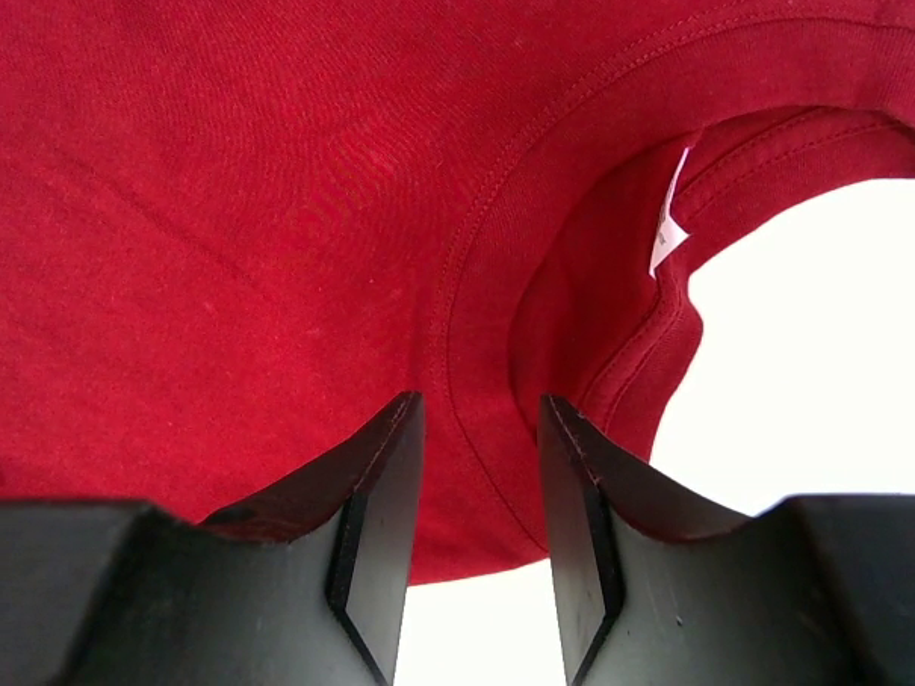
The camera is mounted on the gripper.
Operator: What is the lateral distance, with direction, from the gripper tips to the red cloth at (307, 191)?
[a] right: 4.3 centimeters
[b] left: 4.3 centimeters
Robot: b
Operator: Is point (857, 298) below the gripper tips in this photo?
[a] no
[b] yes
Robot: a
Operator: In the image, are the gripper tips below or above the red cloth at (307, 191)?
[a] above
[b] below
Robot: b
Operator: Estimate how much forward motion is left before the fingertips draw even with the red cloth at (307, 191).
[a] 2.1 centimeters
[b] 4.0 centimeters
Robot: b
